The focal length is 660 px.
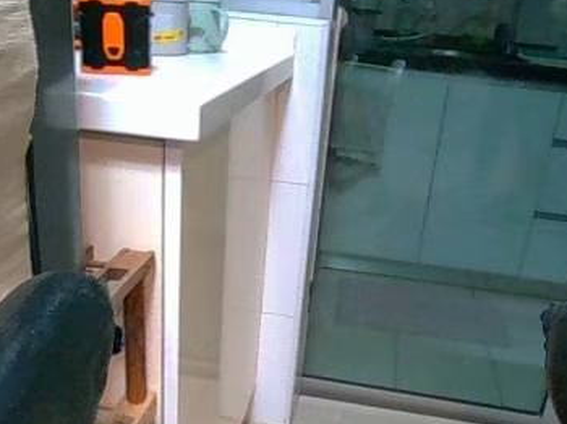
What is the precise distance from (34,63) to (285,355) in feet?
3.07

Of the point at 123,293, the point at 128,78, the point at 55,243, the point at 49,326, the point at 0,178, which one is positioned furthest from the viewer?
the point at 128,78

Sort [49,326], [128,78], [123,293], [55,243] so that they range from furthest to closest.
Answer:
1. [128,78]
2. [123,293]
3. [55,243]
4. [49,326]

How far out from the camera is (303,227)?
1.20m

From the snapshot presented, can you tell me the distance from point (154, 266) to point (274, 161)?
0.50 meters

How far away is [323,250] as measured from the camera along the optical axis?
1358 millimetres

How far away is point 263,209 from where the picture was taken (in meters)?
1.13

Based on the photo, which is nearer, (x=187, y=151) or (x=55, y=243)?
(x=55, y=243)

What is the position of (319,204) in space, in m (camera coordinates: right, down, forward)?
(0.070, -0.013, 1.255)

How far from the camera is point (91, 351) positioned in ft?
0.29

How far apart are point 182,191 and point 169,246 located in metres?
0.06

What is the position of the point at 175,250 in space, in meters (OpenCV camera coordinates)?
(-0.116, 0.041, 0.706)

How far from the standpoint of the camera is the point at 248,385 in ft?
3.99

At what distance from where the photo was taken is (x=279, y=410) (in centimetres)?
131.4

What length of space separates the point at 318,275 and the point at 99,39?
752 millimetres

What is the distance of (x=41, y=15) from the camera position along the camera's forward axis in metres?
0.45

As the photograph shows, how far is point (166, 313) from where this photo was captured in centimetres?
72.6

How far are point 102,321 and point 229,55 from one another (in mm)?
970

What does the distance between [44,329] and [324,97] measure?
110.1cm

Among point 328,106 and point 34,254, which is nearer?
point 34,254

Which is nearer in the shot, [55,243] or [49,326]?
[49,326]

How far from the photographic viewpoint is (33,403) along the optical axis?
0.07 m

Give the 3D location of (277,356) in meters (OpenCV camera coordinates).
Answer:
(-0.011, 0.284, 1.277)
